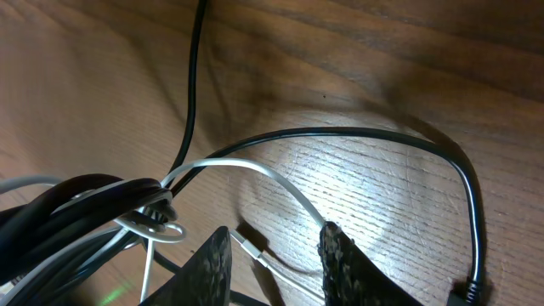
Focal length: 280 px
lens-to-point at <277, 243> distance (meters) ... 0.183
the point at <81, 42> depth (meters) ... 0.233
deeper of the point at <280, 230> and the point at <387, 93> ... point at <280, 230>
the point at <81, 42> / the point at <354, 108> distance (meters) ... 0.236
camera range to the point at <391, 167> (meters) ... 0.135
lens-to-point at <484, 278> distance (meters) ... 0.127
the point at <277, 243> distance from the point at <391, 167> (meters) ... 0.090
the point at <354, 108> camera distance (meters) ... 0.136
